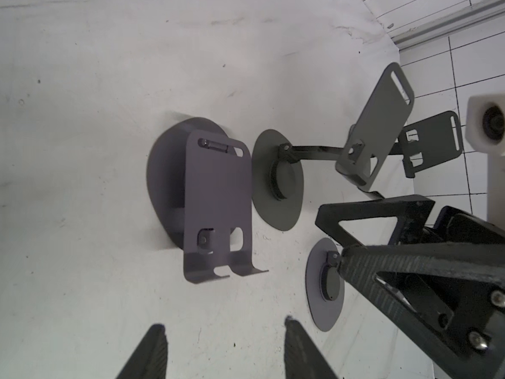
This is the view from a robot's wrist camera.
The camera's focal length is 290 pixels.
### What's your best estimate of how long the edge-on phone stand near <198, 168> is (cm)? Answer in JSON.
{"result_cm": 9.7}

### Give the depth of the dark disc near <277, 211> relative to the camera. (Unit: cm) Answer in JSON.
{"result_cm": 25.5}

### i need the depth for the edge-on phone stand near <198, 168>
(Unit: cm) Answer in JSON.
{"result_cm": 16.9}

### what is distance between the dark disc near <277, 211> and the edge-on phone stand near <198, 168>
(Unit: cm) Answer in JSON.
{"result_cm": 11.4}

